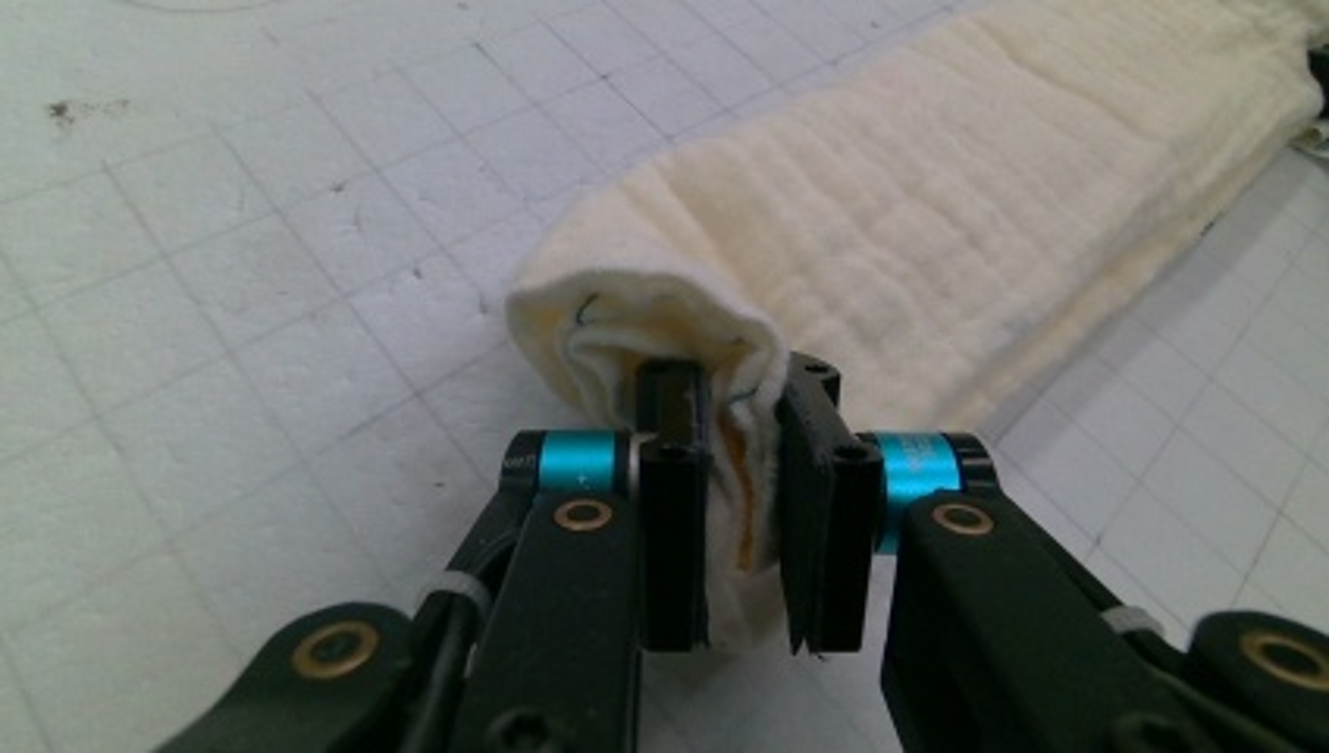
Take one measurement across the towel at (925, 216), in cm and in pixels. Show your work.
True size ~ 6.4 cm
Endpoints: (815, 94), (1056, 362)
Size in the image = sqrt((1056 - 815)**2 + (362 - 94)**2) = 360 px
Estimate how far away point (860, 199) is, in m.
0.109
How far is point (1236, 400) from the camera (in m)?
0.150
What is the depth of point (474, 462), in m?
0.110
